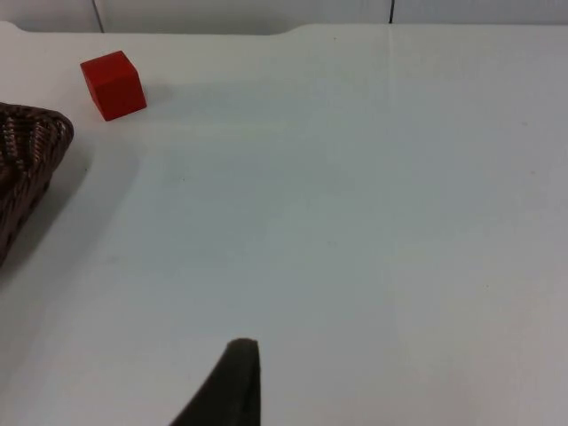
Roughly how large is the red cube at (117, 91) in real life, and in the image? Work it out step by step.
Real size ~ 6.7 cm
Endpoints: (104, 55), (125, 114)
Apparent size = sqrt((125 - 104)**2 + (114 - 55)**2) = 63 px
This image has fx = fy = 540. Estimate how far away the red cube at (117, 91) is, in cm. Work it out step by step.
Depth = focal length * real size / apparent size = 540 * 6.7 / 63 = 57.4 cm
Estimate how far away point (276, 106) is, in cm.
61.9
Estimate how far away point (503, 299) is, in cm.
44.5
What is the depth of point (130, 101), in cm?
60.6
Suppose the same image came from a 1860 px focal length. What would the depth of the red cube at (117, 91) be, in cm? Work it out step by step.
Depth = focal length * real size / apparent size = 1860 * 6.7 / 63 = 197.8 cm
